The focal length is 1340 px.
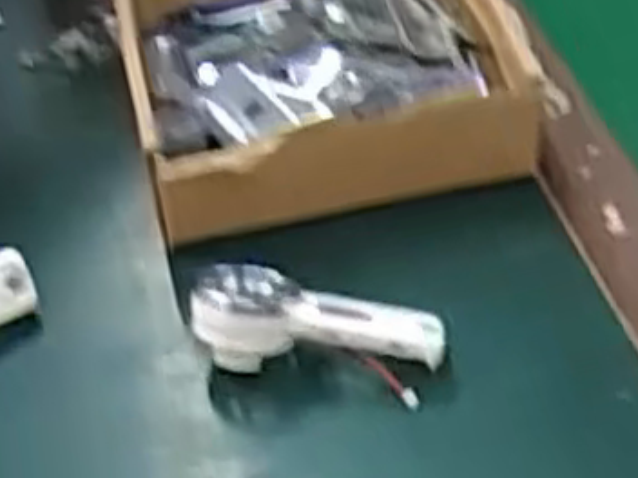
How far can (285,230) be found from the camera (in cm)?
56.9

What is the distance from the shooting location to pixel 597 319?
0.518m

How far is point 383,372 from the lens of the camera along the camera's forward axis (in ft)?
1.627

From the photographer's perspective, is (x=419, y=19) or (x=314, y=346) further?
(x=419, y=19)

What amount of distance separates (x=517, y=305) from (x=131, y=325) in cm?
15.2

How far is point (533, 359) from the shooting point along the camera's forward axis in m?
0.506

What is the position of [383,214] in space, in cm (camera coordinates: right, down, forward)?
(2.7, -1.0, 56.7)

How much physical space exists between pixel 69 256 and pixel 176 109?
0.404 ft

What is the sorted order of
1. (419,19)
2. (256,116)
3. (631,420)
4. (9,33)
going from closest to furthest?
1. (631,420)
2. (256,116)
3. (419,19)
4. (9,33)

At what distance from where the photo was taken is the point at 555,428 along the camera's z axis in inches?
19.24

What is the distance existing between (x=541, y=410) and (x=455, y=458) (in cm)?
3.7

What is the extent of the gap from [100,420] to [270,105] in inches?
5.54

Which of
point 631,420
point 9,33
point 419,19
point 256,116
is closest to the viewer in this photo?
point 631,420

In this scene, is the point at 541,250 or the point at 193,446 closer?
the point at 193,446

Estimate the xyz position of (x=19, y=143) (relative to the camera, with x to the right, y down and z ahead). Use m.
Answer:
(-0.145, -0.046, 0.662)

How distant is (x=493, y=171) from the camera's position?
562mm

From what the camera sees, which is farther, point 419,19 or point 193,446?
point 419,19

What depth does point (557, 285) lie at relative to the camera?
531 mm

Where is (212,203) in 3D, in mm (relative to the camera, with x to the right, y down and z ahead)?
(-42, -14, 532)

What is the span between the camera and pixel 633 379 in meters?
0.496

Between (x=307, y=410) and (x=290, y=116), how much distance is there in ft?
0.390

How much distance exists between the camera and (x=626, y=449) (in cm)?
47.7
